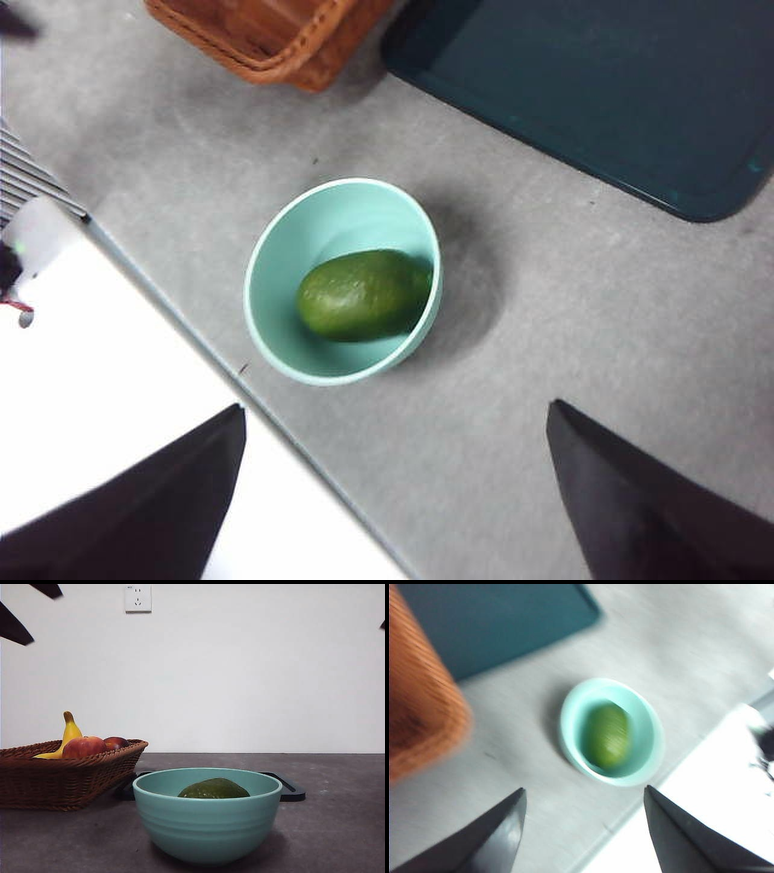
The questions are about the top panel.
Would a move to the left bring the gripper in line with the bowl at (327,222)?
Yes
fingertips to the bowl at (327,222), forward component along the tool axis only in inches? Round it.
9 inches
